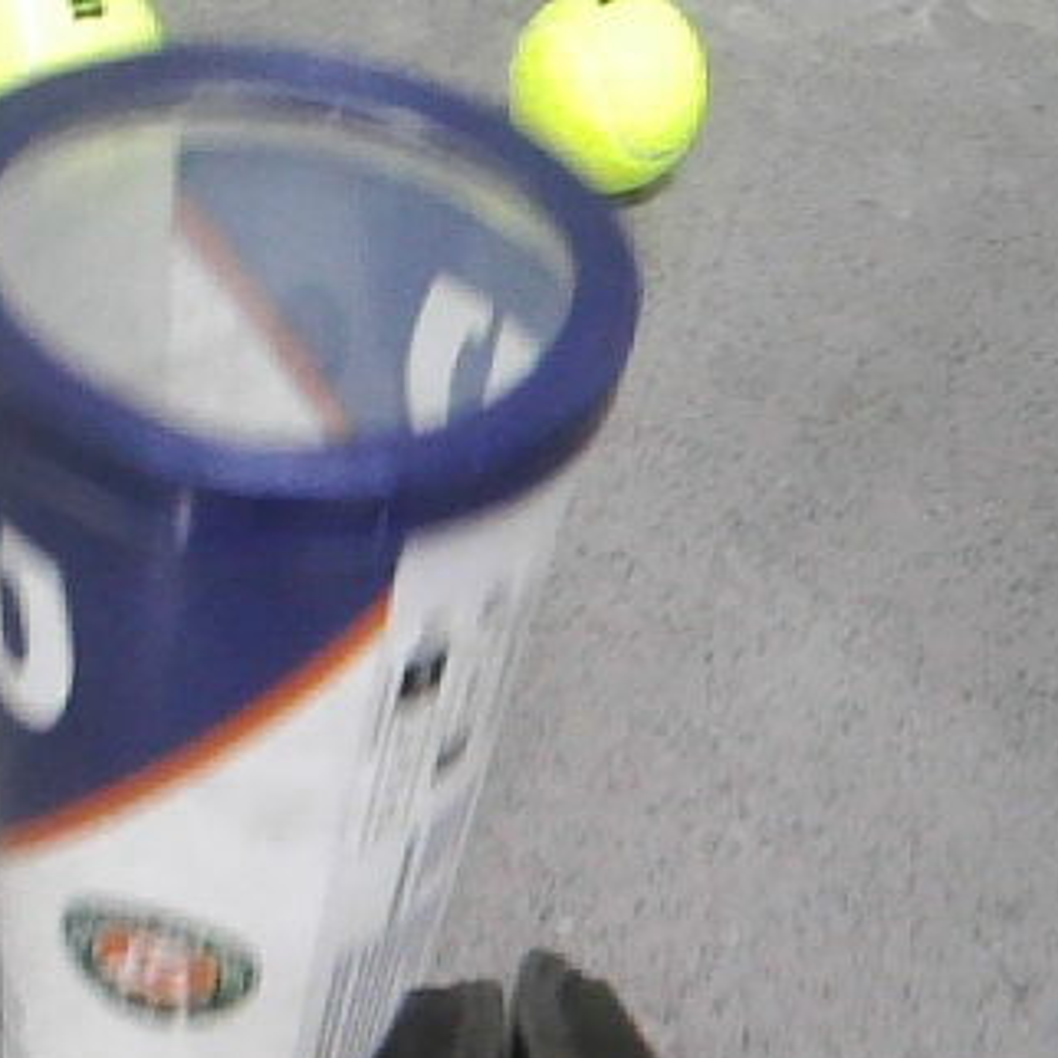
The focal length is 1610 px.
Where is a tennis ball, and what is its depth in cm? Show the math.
Position in the image: (609, 73)
Endpoints: (510, 96), (704, 96)
Span in the image = 704 - 510 = 194 px
True span ≈ 6.4 cm
Distance = focal length * true span / span in the image = 1610 * 6.4 / 194 = 53.1 cm
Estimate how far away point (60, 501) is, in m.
0.160
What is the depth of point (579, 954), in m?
0.367
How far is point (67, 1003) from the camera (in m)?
0.235
